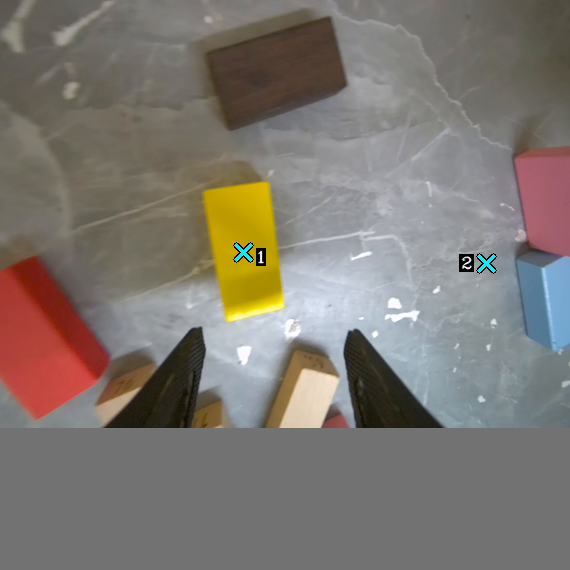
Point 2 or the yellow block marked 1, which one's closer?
I'd say the yellow block marked 1.
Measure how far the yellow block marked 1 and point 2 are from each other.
Looks like 0.162m.
